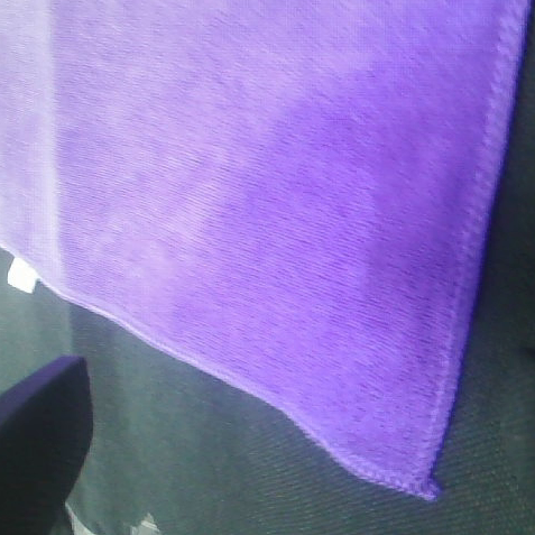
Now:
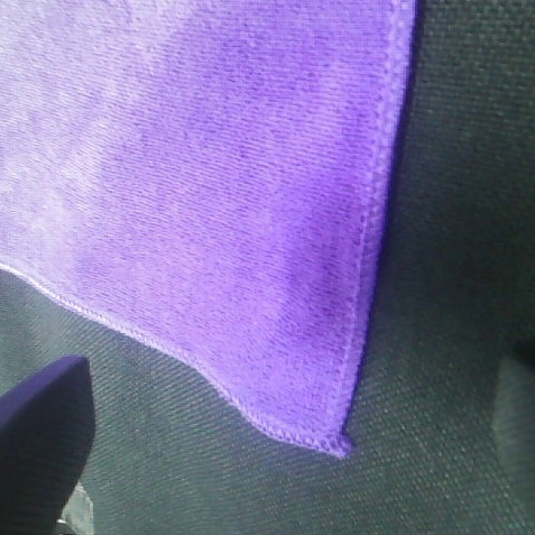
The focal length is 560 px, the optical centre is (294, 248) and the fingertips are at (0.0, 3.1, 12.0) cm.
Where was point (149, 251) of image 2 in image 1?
[243, 298]
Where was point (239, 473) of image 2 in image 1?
[321, 514]
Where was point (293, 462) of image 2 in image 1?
[378, 504]
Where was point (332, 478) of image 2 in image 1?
[418, 521]
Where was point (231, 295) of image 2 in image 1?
[322, 341]
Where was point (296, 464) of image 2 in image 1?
[382, 507]
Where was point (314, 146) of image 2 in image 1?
[413, 208]
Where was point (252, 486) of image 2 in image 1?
[335, 527]
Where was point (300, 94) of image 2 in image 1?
[402, 164]
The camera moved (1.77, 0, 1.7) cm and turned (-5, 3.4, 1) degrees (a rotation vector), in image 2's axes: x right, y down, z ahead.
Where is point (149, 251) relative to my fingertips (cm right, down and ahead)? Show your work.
Match in image 1: (243, 298)
Lens distortion: small
With the camera's turn undone = (243, 298) rotated by (5, -3.4, -1) degrees = (210, 250)
Parallax in x = 210 - 149 = 61 px
Pixels from centre = 210 - 294 = -84 px
Depth = (focal length * move right - pixels from centre * move ahead) / parallax = (560 * 1.77 - (-84) * 1.7) / 61 = (991.2 - (-142.8)) / 61 = 1134 / 61 = 18.6 cm
Right of the camera = (x - centre x) * depth / focal length = (149 - 294) * 18.6 / 560 = -4.8 cm
Down from the camera = (y - centre y) * depth / focal length = (251 - 248) * 18.6 / 560 = 0.1 cm
Offset = (right, down, depth) - fingertips = (-4.8, 0.1, 18.6) - (0.0, 3.1, 12.0) = (-4.8, -3.0, 6.6) cm
If I closed now, would that point be between the fingertips? no
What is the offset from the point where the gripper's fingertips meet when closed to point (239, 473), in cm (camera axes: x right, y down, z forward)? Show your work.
Match in image 1: (321, 514)
Lens distortion: small
With the camera's turn undone = (321, 514) rotated by (5, -3.4, -1) degrees = (291, 456)
Parallax in x = 291 - 239 = 52 px
Pixels from centre = 291 - 294 = -3 px
Depth = (focal length * move right - pixels from centre * move ahead) / parallax = (560 * 1.77 - (-3) * 1.7) / 52 = (991.2 - (-5.1)) / 52 = 996.3 / 52 = 19.2 cm
Right of the camera = (x - centre x) * depth / focal length = (239 - 294) * 19.2 / 560 = -1.9 cm
Down from the camera = (y - centre y) * depth / focal length = (473 - 248) * 19.2 / 560 = 7.7 cm
Offset = (right, down, depth) - fingertips = (-1.9, 7.7, 19.2) - (0.0, 3.1, 12.0) = (-1.9, 4.6, 7.2) cm
If I closed now, would that point be between the fingertips? no
